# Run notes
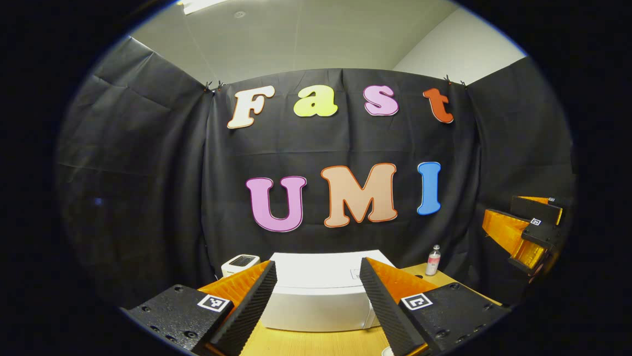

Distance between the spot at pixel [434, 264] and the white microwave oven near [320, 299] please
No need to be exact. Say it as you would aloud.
Sixty centimetres
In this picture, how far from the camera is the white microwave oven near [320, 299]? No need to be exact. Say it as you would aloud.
Thirty centimetres
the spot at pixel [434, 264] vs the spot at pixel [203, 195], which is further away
The spot at pixel [203, 195]
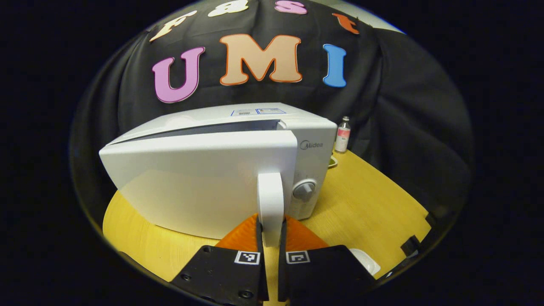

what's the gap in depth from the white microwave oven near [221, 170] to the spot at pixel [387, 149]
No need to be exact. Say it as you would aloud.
Fifty-two centimetres
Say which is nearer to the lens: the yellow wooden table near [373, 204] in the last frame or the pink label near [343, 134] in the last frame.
The yellow wooden table
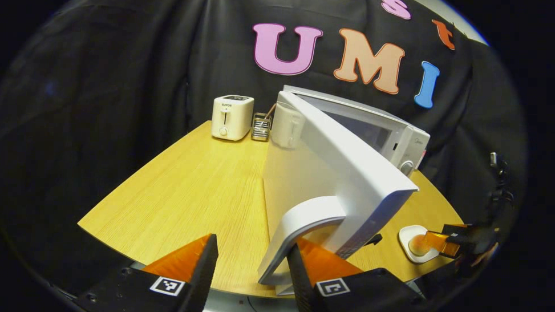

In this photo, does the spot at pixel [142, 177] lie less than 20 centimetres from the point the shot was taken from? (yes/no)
No
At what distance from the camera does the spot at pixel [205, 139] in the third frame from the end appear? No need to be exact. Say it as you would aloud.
Eighty-five centimetres
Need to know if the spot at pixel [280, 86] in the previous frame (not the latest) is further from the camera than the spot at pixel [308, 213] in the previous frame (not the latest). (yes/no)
Yes
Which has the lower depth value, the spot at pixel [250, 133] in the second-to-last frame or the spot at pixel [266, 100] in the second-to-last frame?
The spot at pixel [250, 133] in the second-to-last frame
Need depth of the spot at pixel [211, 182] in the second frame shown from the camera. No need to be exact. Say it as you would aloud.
Twelve centimetres
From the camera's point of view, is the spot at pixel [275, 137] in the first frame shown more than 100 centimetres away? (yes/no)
No
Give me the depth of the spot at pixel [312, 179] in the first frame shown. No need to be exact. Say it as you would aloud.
Eighty centimetres
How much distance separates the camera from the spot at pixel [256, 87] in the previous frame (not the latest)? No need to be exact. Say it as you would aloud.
Fifty centimetres
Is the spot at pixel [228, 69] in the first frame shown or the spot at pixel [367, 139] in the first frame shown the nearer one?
The spot at pixel [367, 139] in the first frame shown
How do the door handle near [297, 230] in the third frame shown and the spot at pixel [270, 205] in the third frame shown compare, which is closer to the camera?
The door handle near [297, 230] in the third frame shown
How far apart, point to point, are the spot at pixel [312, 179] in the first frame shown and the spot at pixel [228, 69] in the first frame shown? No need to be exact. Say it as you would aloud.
Two hundred eight centimetres
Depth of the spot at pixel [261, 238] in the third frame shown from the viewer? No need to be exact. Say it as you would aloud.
Twenty-eight centimetres
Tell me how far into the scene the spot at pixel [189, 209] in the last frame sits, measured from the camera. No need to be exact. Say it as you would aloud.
Thirty centimetres
